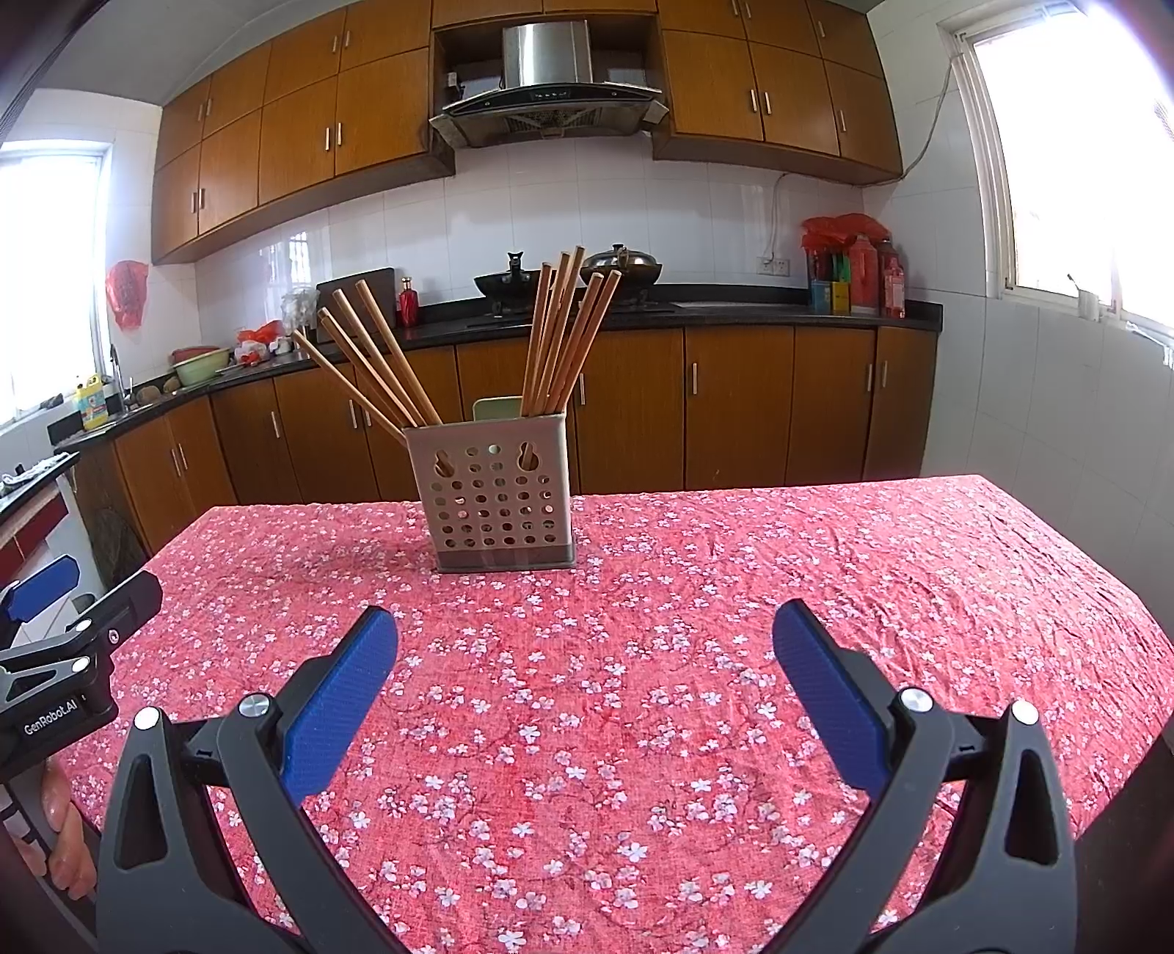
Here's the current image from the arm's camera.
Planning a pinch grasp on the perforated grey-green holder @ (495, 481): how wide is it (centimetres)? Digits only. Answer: 13.1
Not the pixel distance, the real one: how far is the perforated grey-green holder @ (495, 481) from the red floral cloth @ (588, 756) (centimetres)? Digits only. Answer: 23.3
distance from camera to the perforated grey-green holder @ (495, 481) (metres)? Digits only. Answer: 0.380
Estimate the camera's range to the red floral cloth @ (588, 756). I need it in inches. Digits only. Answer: 9.0
